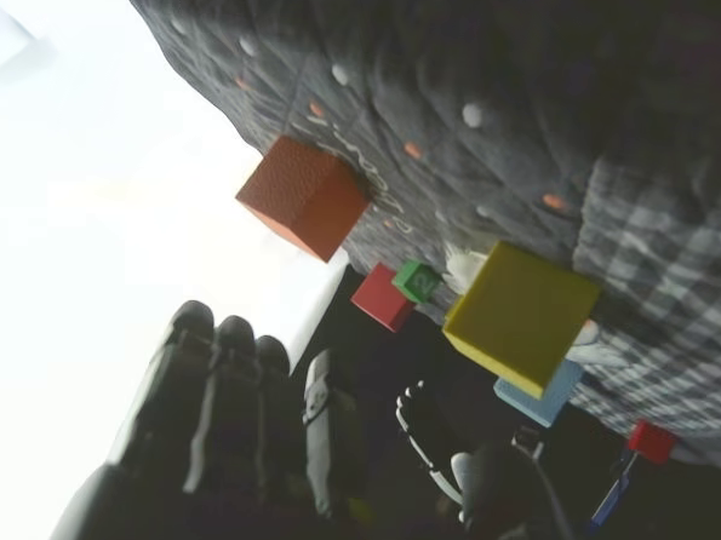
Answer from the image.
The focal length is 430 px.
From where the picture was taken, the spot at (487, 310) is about 0.17 metres away.
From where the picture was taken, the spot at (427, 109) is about 0.14 metres away.
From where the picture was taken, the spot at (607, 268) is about 0.15 metres away.
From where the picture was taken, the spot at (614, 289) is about 0.16 metres away.
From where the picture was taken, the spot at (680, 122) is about 0.10 metres away.
